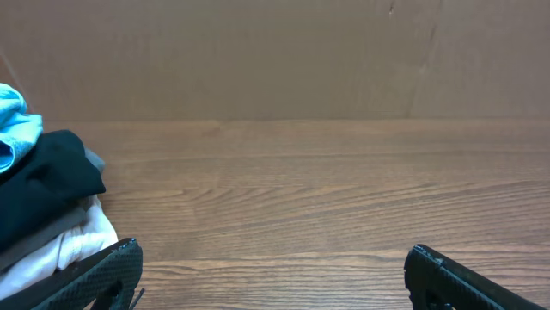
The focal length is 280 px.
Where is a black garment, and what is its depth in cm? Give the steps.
Location: (54, 177)
Edges: (20, 161), (54, 219)
Span in the image = sqrt((54 - 20)^2 + (219 - 161)^2) = 67 px
Physical span ≈ 5.7 cm
Distance from the camera = focal length * physical span / span in the image = 280 * 5.7 / 67 = 23.8 cm
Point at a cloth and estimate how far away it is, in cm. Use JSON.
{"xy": [90, 236], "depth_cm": 28.5}
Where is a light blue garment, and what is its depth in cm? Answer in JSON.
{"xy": [20, 124], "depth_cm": 29.6}
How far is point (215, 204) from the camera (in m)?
0.369
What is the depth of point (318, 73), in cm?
57.6
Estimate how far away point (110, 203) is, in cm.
36.4
